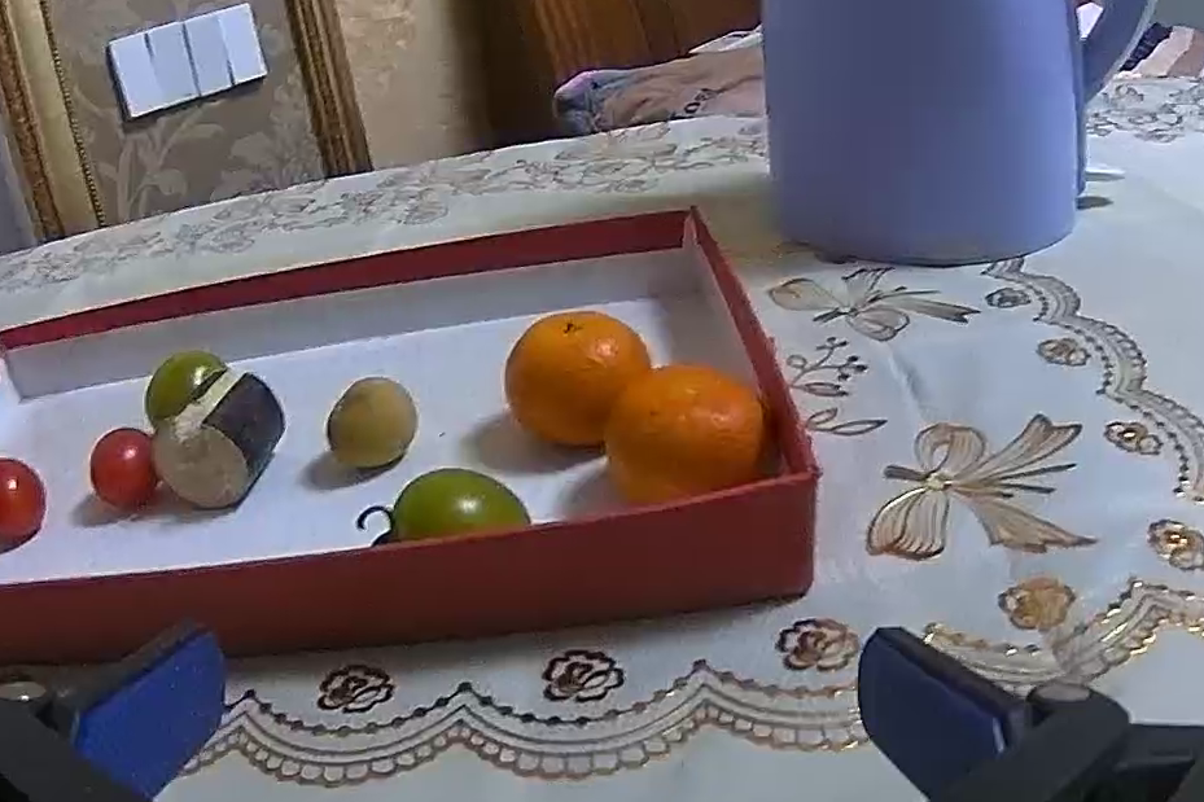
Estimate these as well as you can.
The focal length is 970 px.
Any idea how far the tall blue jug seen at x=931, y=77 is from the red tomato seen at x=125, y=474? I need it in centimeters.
Straight line: 33.9 centimeters.
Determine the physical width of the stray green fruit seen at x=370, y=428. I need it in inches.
1.1 inches or so.
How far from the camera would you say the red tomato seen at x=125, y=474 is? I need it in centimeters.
I'd estimate 29.9 centimeters.
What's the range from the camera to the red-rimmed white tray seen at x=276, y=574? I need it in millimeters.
213 millimeters, roughly.
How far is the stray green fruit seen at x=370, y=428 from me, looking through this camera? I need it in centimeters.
29.1 centimeters from the camera.
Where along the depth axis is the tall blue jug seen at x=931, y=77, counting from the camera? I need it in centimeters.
I'd say 35.5 centimeters.
